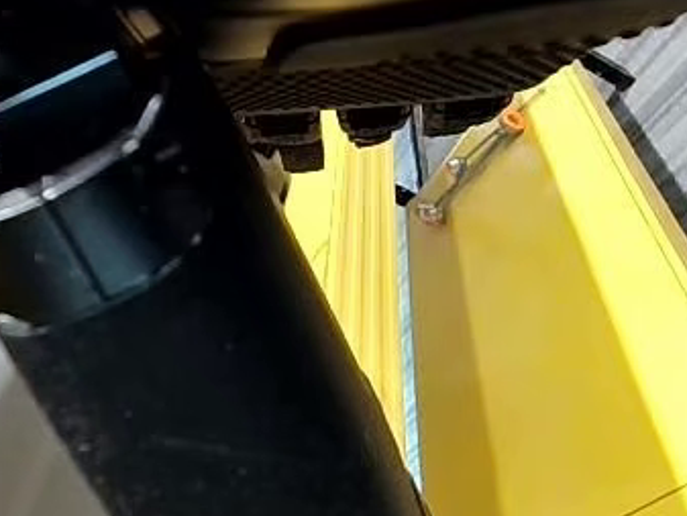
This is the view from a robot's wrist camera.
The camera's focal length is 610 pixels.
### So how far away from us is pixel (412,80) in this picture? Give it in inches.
2.9 in

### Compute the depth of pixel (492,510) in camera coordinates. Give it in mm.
756 mm

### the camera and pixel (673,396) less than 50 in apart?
yes

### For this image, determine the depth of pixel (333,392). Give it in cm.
7.2 cm

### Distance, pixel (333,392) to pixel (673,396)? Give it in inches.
24.7 in

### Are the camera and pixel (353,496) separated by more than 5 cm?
yes

